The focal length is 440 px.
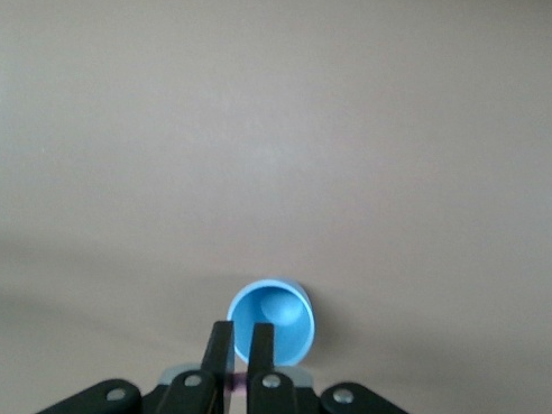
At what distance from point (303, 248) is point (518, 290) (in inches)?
9.25

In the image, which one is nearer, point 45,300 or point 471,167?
point 471,167

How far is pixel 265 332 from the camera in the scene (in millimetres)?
150

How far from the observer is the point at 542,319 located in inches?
18.28

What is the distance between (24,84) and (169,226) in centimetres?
26.0

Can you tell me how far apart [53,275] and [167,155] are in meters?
0.202

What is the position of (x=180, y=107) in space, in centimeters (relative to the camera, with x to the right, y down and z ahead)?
(-11.4, -11.9, 51.0)

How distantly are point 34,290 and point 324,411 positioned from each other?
0.520 meters

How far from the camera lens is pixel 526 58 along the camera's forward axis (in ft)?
1.535

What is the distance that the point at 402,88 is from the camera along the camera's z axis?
1.582 ft

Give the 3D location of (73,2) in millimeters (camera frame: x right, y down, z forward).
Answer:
(-252, -254, 525)

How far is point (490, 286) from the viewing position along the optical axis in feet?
1.543

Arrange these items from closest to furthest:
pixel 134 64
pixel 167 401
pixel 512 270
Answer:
pixel 167 401 < pixel 512 270 < pixel 134 64

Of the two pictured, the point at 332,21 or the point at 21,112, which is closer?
the point at 332,21

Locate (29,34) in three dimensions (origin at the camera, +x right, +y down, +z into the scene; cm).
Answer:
(-30.9, -21.7, 53.2)

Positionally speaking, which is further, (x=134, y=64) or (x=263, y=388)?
(x=134, y=64)

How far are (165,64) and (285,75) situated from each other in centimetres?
14.5

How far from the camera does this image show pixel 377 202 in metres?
0.484

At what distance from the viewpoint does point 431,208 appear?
1.568 feet

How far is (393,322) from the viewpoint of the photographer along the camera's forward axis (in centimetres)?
48.1

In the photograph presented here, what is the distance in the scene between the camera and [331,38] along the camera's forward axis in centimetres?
49.1

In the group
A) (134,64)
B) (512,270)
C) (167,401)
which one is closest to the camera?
(167,401)

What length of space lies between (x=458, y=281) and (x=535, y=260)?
84mm
